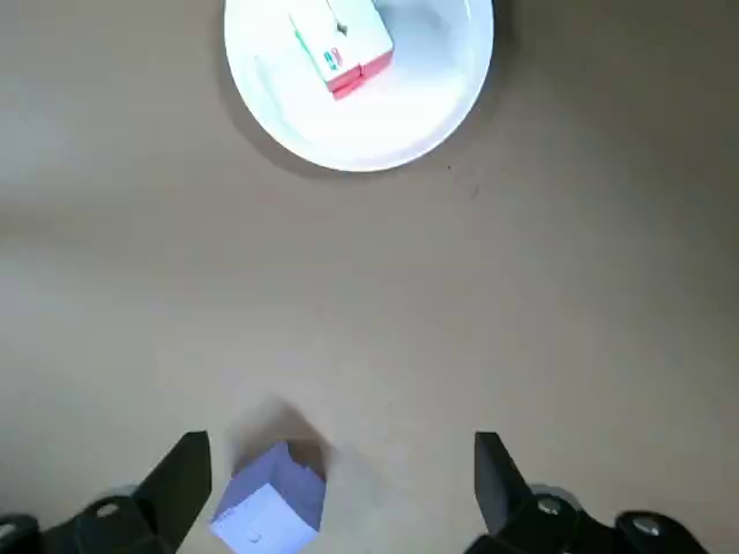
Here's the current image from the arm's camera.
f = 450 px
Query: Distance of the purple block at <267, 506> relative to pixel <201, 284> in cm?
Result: 17 centimeters
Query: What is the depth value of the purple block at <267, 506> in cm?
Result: 32 centimeters
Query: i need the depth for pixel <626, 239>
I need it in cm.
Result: 35 centimeters
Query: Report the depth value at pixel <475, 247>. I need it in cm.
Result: 35 centimeters
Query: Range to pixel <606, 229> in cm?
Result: 35 centimeters
